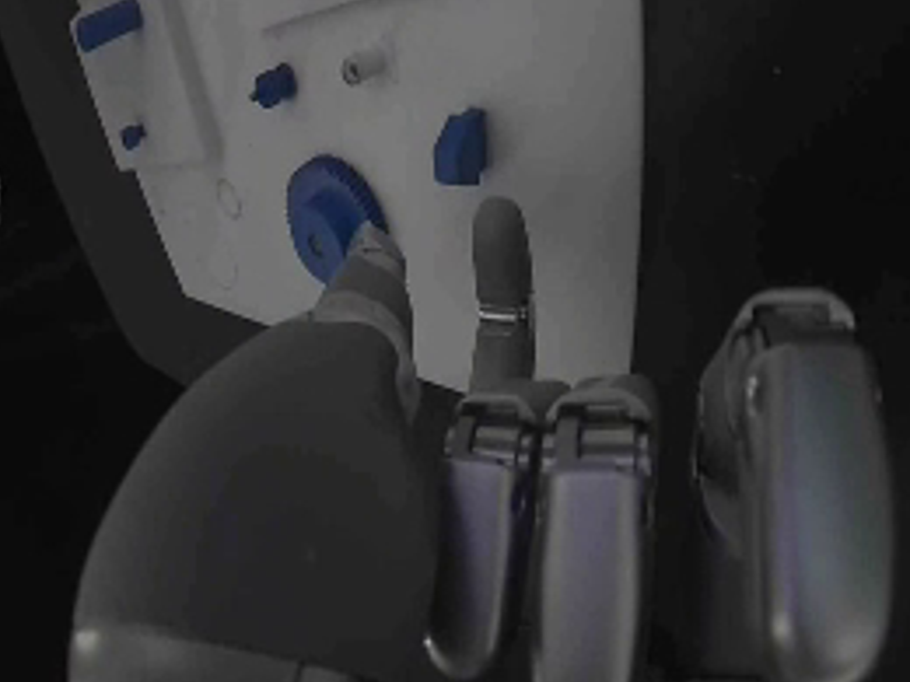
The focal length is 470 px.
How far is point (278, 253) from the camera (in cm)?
28.7
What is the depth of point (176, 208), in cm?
34.1
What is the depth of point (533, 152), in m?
0.162
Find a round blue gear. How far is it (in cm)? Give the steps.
Position in the image: (334, 201)
Edge pixels: (296, 241), (362, 179)
Span in pixels = √((362 - 296)² + (241 - 179)²) = 91 px
Real span ≈ 4.2 cm
Distance = focal length · real span / span in pixels = 470 · 4.2 / 91 = 21.7 cm
